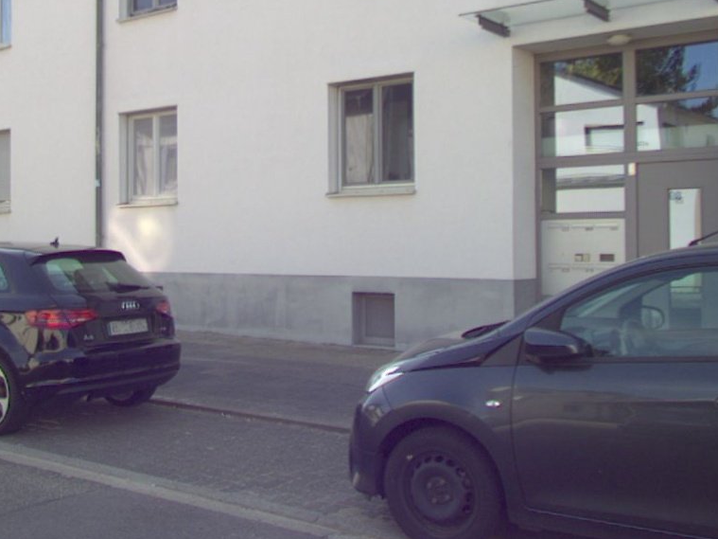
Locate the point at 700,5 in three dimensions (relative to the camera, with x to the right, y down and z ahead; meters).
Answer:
(3.17, -2.44, 9.52)

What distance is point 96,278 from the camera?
7.10 meters

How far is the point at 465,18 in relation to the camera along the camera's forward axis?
424 inches

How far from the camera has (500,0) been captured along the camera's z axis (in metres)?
10.6

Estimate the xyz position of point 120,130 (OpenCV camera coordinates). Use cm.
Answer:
(-357, -202, 1374)

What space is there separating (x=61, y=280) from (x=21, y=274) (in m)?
1.56

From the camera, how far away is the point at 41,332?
656cm

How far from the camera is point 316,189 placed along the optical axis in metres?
11.9

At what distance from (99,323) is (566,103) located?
20.1 ft

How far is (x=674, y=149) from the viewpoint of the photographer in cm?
1030

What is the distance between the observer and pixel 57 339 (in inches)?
260

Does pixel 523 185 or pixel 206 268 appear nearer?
pixel 523 185

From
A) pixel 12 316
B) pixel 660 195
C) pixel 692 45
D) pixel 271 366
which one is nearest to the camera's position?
pixel 12 316

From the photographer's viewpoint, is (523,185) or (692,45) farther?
(692,45)

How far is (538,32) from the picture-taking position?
10371 millimetres

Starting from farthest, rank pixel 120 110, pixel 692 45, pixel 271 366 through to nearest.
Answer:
1. pixel 120 110
2. pixel 692 45
3. pixel 271 366

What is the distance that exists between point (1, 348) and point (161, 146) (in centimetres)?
731

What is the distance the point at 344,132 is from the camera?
1187 cm

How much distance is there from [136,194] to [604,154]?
665 centimetres

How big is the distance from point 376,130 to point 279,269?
2149 millimetres

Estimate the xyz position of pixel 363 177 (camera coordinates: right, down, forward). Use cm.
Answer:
(3, -112, 1200)

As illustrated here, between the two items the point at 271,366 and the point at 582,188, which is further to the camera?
the point at 582,188

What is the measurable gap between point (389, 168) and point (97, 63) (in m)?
5.13
